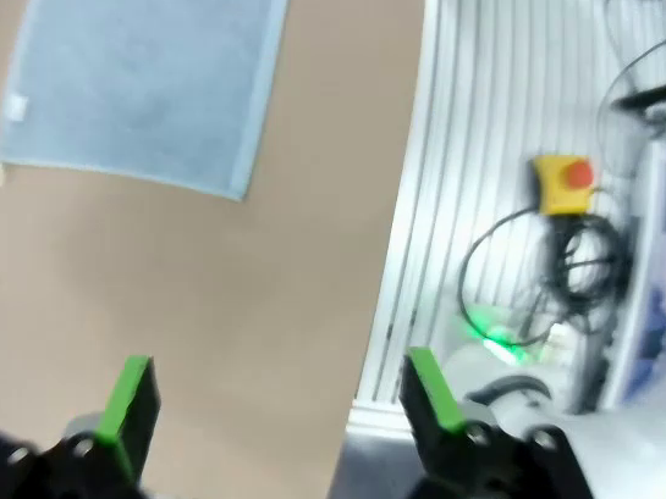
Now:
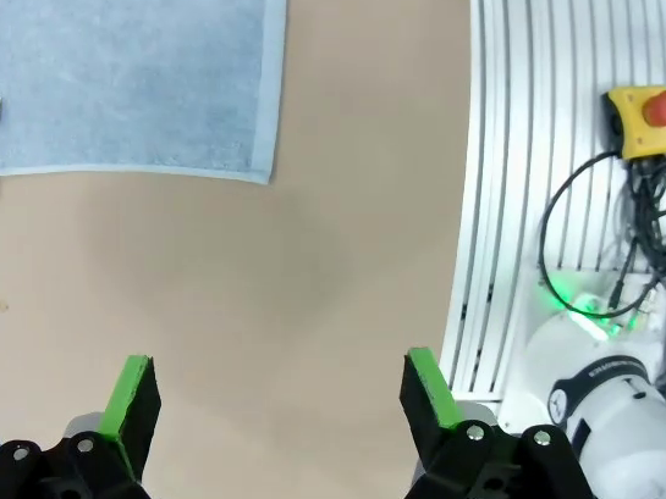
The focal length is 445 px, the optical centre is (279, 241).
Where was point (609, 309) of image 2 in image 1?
[518, 339]
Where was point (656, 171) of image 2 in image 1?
[570, 228]
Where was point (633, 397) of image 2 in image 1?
[527, 405]
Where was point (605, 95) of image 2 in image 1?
[530, 161]
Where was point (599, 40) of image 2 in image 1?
[531, 115]
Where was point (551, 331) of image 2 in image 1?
[466, 354]
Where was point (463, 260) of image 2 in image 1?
[393, 288]
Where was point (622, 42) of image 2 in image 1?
[553, 117]
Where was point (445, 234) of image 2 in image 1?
[374, 256]
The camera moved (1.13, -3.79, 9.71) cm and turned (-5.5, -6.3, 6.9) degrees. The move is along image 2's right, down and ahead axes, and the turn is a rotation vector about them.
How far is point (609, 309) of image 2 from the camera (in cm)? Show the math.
Same point in image 1: (518, 339)
Lens distortion: too large to triangulate
Depth ≈ 42.4 cm
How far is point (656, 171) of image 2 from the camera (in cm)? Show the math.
Same point in image 1: (570, 228)
Lens distortion: too large to triangulate
Depth ≈ 38.5 cm
